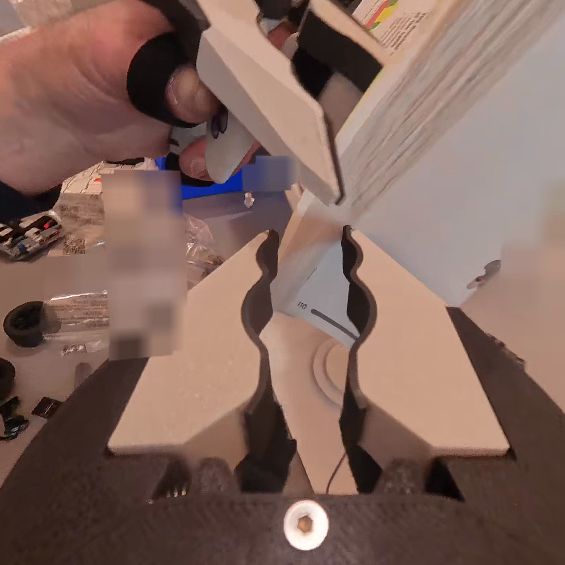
1. What's nearer the camera in this picture, the point at 224,376 or the point at 481,218?
The point at 224,376.
2. What's the depth of the point at 389,422 in this frame?
6.7cm.
3. Depth reading at the point at 426,149?
12.4cm.
4. Check if the point at 212,71 is closer to camera than the point at 220,391. (Y/N)
N.
